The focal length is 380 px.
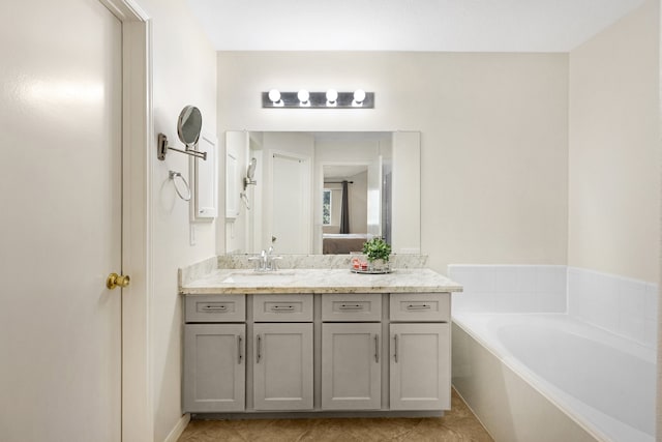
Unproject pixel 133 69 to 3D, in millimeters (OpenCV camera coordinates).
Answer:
(-881, -675, 1713)

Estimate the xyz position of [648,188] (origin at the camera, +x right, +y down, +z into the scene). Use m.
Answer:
(1.81, -0.18, 2.19)

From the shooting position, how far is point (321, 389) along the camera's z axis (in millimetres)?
2236

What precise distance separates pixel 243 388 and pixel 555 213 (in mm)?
2529

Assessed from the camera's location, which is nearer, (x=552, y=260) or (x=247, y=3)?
(x=247, y=3)

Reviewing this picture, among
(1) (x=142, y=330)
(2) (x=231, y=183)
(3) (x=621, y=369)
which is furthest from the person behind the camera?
(2) (x=231, y=183)

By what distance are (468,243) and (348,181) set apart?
1028mm

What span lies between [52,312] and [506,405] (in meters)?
2.05

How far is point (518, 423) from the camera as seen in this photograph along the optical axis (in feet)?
6.05

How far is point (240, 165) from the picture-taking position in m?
2.89

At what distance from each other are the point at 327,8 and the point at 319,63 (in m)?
0.59

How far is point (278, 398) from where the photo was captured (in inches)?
87.3

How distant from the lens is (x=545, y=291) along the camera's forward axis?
9.53 feet

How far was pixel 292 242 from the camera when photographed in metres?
2.88

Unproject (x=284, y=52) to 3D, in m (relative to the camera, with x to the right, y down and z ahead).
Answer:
(-0.35, -1.27, 2.89)

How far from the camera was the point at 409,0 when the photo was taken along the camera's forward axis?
2.23 m

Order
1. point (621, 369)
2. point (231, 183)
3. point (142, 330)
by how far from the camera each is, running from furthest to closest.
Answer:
1. point (231, 183)
2. point (621, 369)
3. point (142, 330)

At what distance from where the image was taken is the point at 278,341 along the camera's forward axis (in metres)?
2.23

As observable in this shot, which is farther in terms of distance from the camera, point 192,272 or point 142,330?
point 192,272

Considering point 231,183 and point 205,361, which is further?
point 231,183

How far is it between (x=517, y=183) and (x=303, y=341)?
197cm

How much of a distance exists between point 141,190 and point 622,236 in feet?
9.02

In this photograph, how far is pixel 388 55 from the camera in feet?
9.46
